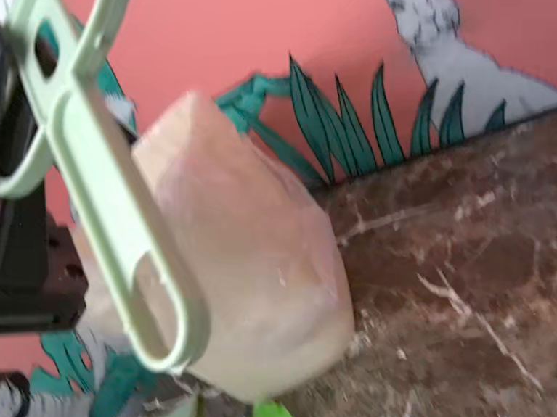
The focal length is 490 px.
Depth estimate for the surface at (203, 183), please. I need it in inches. 15.2
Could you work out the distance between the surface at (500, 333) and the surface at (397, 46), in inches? 12.7
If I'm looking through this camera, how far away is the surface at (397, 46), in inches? 23.3
